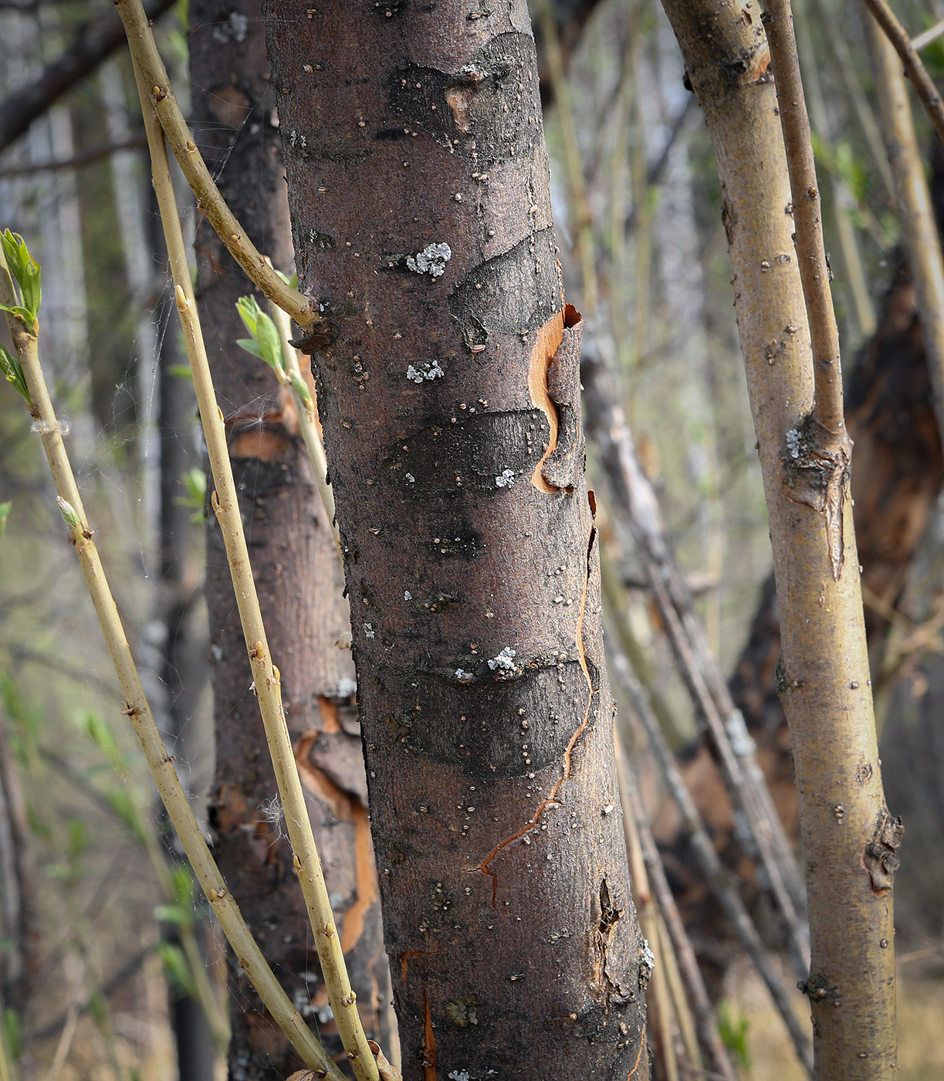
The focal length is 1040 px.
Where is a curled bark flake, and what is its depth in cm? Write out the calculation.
Pixel: (565, 405)
Opposite edges: (560, 489), (571, 304)
Apparent span = √((571 − 560)² + (489 − 304)²) = 185 px
Real span ≈ 5.3 cm
Depth = focal length × real span ÷ apparent span = 1040 × 5.3 ÷ 185 = 29.8 cm
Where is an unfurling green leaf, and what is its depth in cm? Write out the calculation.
Pixel: (260, 334)
Opposite edges: (242, 296), (282, 378)
Apparent span = √((282 − 242)² + (378 − 296)²) = 91 px
Real span ≈ 3.1 cm
Depth = focal length × real span ÷ apparent span = 1040 × 3.1 ÷ 91 = 35.4 cm
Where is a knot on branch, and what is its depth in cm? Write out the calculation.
Pixel: (819, 478)
Opposite edges: (806, 418), (838, 580)
Apparent span = √((838 − 806)² + (580 − 418)²) = 165 px
Real span ≈ 5.2 cm
Depth = focal length × real span ÷ apparent span = 1040 × 5.2 ÷ 165 = 32.8 cm
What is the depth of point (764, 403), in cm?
34.3
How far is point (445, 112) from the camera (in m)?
0.282
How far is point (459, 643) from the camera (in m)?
0.291
